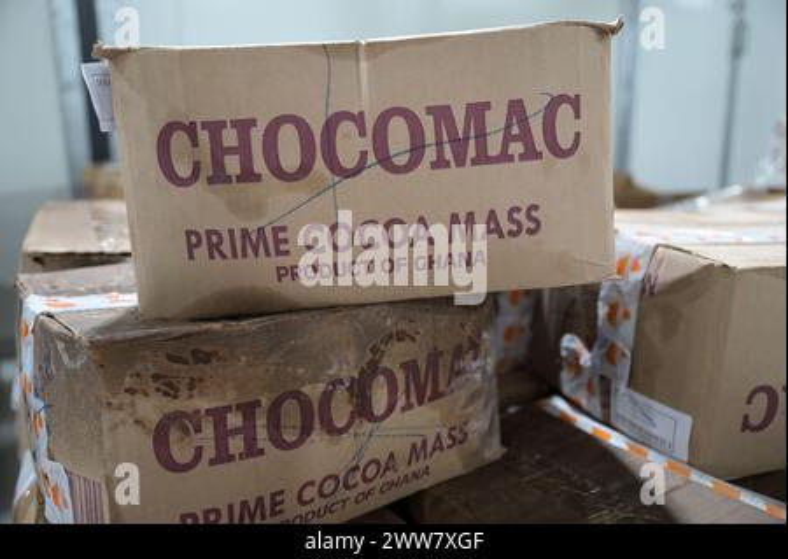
between the small paper label @ (652, 423) and the cardboard box @ (363, 158) which is further from camera
=> The small paper label
how far behind the surface at (189, 60), depth-wise, is the surface at (347, 14)? Round it.
=> Around 55 centimeters
Depth check: which is nearer the camera, the surface at (230, 160) or the surface at (482, 339)?
=> The surface at (230, 160)
What's the as-the-crow-flies distance from the small paper label @ (652, 423) to the cardboard box @ (363, 158)? Round it.
=> Around 42 centimeters
In three-dimensional space, how far apart are the surface at (482, 339) and the surface at (230, 160)? Round it.
=> Around 30 centimeters
